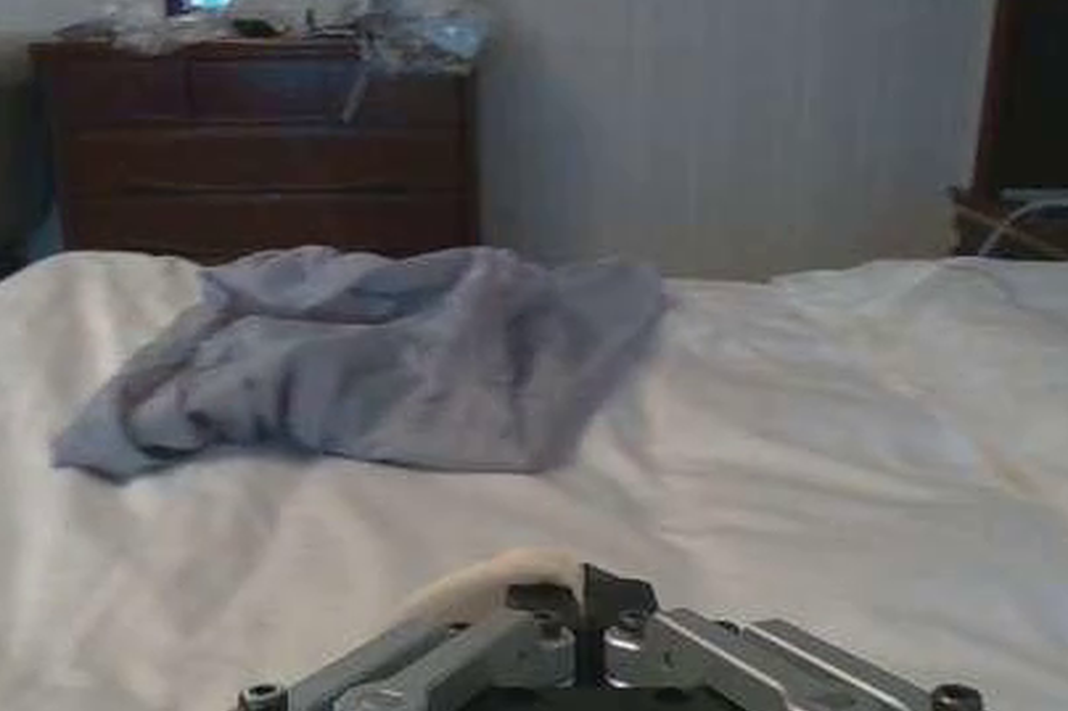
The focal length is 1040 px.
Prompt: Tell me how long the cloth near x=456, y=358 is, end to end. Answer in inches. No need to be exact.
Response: I make the cloth near x=456, y=358 about 19 inches.

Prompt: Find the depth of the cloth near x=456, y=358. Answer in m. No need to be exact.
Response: Looks like 0.89 metres.

